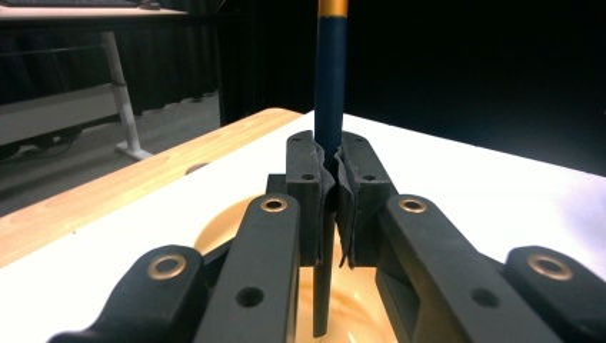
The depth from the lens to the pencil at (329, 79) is 0.098 m.
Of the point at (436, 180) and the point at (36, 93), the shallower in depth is the point at (436, 180).
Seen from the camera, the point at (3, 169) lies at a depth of 1.478 m.
